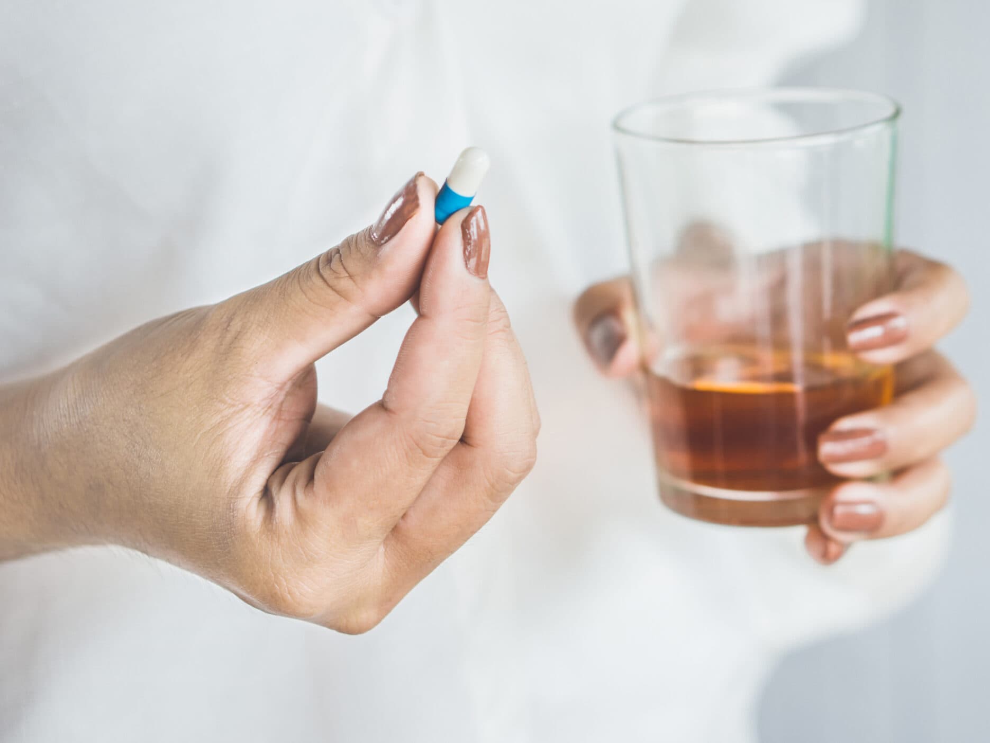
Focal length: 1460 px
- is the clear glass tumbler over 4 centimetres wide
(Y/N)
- Y
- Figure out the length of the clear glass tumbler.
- I'd put the clear glass tumbler at 10.4 centimetres.
